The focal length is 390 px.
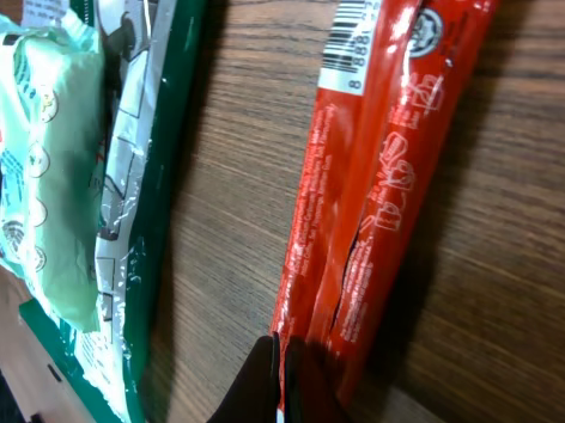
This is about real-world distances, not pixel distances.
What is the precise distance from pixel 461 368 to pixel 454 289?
17 mm

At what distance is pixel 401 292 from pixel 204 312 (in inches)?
3.22

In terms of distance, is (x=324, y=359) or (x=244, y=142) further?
(x=244, y=142)

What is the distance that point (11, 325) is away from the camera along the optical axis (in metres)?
0.403

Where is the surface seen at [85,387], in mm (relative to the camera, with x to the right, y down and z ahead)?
(-108, 97, 211)

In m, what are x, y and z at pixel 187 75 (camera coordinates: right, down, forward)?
(-0.029, -0.041, 0.118)

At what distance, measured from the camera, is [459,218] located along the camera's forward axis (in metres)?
0.076

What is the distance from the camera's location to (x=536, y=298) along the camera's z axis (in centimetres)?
6.9

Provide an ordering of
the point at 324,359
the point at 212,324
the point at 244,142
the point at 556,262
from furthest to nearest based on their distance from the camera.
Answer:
the point at 212,324 → the point at 244,142 → the point at 324,359 → the point at 556,262

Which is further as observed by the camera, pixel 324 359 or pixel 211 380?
pixel 211 380

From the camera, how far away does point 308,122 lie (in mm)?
98

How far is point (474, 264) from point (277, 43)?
0.234ft

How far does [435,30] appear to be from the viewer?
0.064 m

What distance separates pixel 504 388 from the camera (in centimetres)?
7.5

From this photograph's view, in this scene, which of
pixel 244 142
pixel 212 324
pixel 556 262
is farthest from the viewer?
pixel 212 324

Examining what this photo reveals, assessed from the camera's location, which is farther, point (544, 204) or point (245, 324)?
point (245, 324)

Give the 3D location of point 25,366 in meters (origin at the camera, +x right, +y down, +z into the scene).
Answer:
(-0.258, 0.156, 0.384)

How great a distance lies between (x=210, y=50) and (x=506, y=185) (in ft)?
0.299

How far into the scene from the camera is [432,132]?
0.225 ft

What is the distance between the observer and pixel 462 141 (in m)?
0.073

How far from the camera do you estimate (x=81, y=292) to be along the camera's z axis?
15.8 centimetres

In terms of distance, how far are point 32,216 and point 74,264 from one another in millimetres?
25
